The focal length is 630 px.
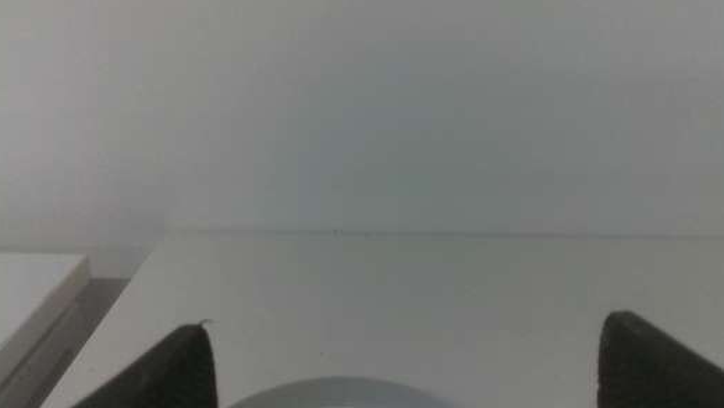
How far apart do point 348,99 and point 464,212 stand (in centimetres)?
16.7

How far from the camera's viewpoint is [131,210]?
0.665m

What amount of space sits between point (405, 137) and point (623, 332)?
0.520 m

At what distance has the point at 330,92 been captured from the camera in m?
0.604

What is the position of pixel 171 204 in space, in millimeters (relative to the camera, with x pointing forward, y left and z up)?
(660, 196, 0)

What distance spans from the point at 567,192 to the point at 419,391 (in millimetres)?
310

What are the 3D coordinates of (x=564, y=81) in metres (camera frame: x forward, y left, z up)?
(0.591, -0.192, 0.116)

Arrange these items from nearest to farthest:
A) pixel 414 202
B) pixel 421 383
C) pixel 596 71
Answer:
pixel 421 383, pixel 596 71, pixel 414 202

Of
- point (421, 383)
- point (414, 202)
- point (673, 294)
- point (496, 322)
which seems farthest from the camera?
point (414, 202)

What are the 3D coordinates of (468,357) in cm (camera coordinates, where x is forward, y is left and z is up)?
(46.2, -7.8, -11.3)

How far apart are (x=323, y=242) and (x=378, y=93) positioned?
0.524 ft

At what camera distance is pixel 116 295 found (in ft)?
2.021

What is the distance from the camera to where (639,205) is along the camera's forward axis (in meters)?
0.640

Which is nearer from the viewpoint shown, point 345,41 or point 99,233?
point 345,41

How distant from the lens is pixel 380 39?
0.583 metres

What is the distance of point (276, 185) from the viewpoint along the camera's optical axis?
2.119ft

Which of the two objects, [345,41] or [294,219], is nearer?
[345,41]

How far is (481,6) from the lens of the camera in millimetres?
567

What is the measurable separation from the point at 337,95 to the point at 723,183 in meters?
0.397

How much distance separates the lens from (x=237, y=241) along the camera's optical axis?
0.647 m

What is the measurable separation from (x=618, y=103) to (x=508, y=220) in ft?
0.514

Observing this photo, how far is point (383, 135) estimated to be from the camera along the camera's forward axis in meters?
0.619
